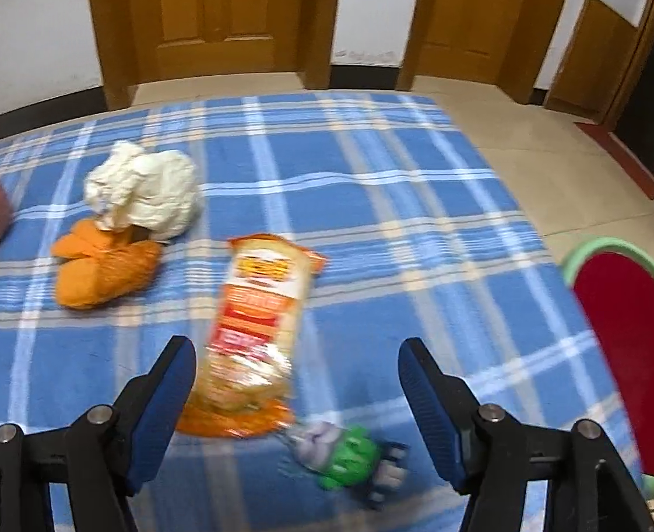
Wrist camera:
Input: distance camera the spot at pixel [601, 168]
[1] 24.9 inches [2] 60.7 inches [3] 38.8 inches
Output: [2] 60.7 inches
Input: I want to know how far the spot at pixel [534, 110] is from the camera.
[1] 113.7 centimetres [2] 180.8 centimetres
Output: [2] 180.8 centimetres
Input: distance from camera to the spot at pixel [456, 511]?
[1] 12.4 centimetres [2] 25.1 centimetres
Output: [1] 12.4 centimetres
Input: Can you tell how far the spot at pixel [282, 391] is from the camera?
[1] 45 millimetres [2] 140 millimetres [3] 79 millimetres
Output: [2] 140 millimetres
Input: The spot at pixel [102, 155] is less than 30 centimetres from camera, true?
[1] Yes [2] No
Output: [1] Yes
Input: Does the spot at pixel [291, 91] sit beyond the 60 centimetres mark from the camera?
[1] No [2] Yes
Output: [2] Yes
